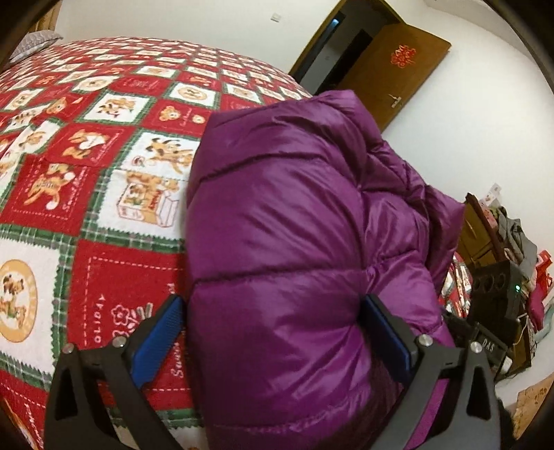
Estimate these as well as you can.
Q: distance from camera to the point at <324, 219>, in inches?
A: 3.9 in
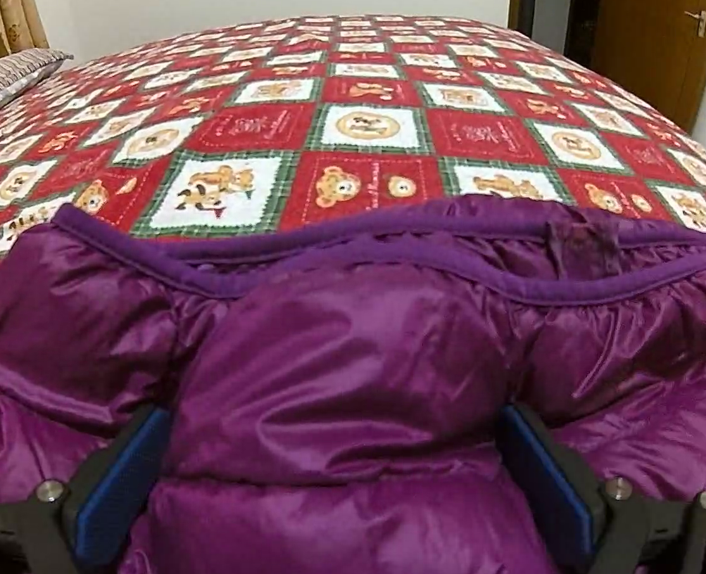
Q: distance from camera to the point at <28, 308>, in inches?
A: 4.2 in
